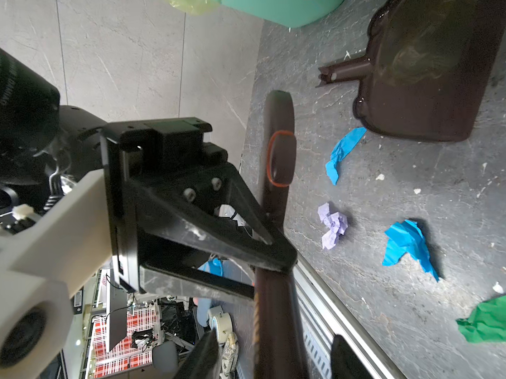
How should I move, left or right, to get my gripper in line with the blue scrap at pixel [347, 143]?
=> right
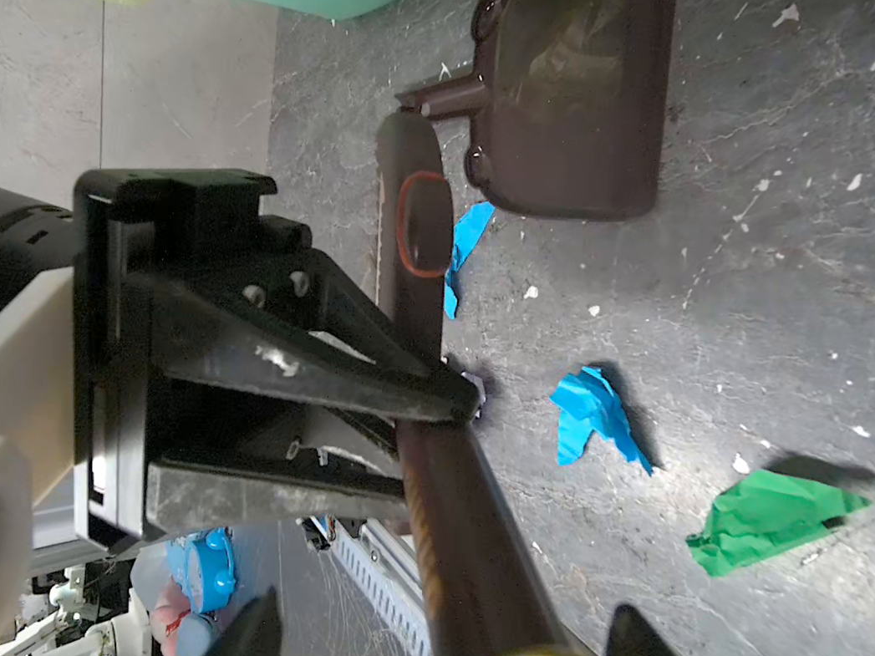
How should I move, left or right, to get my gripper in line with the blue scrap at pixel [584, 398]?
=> right
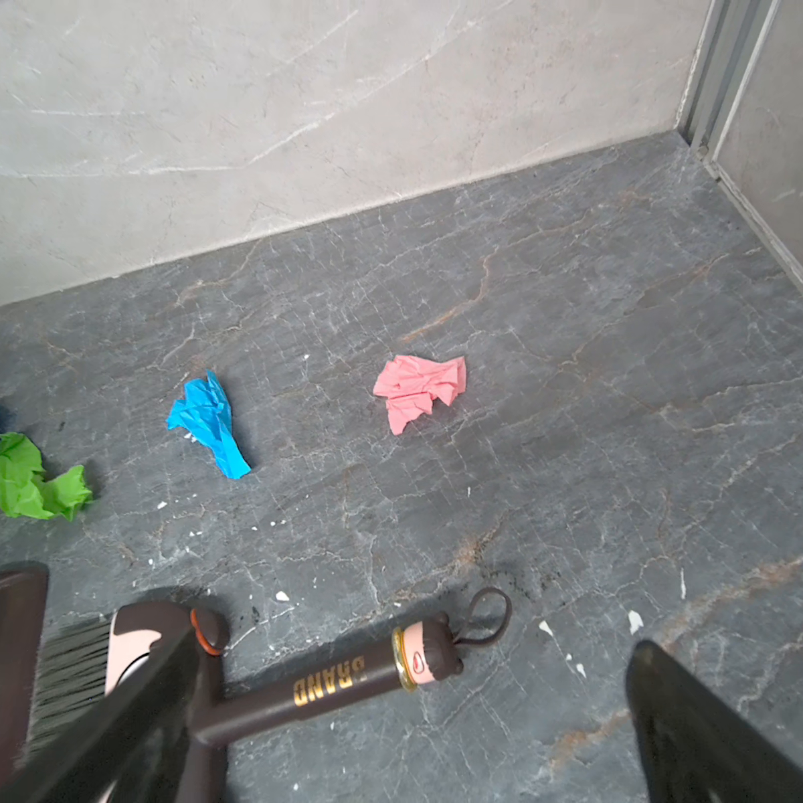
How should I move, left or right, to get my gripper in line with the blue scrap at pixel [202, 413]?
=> left
